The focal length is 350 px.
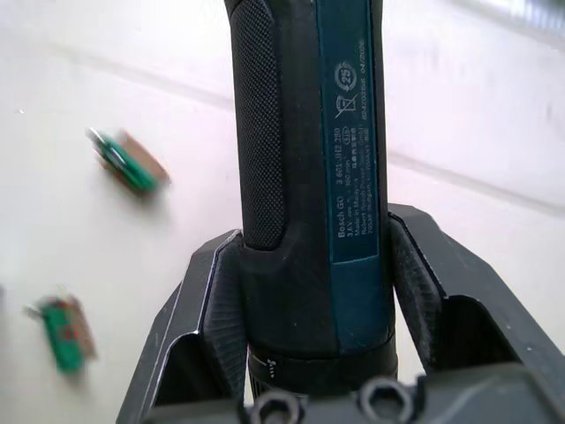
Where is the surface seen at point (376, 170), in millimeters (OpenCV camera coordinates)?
(21, -9, 78)

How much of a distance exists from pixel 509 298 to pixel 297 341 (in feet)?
0.14

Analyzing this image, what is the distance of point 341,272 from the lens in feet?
0.25

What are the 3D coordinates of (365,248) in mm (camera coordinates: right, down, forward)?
(19, 9, 78)

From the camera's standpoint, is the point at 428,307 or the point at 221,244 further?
the point at 221,244

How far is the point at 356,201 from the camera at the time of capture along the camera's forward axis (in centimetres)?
7.6

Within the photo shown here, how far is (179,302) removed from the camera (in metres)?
0.07

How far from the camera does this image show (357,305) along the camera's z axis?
0.257 ft

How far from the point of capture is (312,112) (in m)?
0.07

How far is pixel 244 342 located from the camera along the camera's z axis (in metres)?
0.08

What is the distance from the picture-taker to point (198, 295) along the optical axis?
7.0 centimetres

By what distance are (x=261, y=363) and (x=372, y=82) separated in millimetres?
71

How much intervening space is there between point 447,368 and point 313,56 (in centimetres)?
6.7

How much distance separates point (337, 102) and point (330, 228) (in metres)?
0.03

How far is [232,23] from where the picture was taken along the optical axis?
82 millimetres

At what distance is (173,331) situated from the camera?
0.06 metres

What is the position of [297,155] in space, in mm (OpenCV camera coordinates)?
(3, -12, 73)

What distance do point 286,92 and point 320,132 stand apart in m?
0.01
